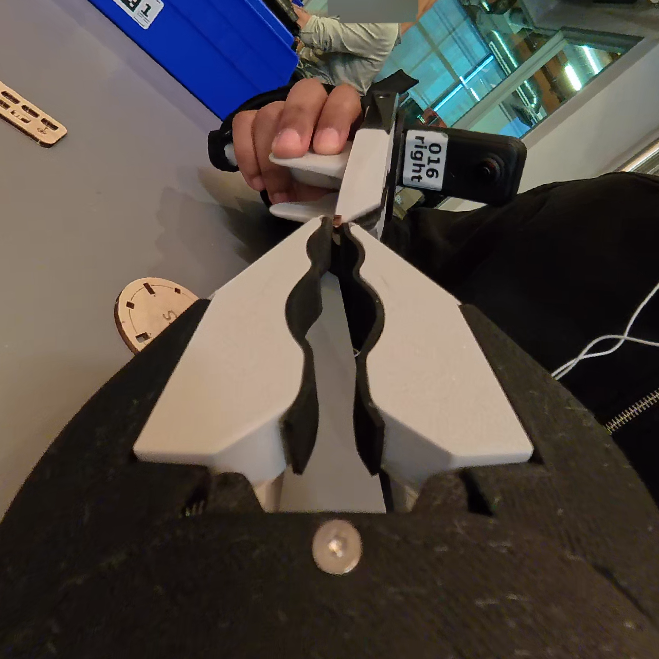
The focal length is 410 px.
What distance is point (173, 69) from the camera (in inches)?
14.69

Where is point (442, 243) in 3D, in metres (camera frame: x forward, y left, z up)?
(0.418, -0.118, 0.092)

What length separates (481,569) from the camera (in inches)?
2.08

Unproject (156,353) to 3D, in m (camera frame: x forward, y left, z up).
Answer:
(0.085, 0.034, -0.004)

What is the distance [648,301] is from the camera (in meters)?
0.28

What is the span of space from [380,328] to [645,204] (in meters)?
0.35

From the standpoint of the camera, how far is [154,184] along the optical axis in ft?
0.82

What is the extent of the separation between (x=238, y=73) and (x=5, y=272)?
325 mm

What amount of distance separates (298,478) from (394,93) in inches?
7.75

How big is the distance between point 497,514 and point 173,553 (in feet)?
0.14

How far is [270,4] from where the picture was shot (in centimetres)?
130.0

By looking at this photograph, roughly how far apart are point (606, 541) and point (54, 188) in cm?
22.6

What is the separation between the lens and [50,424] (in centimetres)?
13.4

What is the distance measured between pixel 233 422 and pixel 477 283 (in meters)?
0.33

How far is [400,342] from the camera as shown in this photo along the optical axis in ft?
0.28

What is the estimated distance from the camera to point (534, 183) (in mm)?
2946

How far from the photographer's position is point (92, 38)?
0.30 meters

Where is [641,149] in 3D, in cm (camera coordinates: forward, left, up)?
(260.3, -214.5, 123.9)
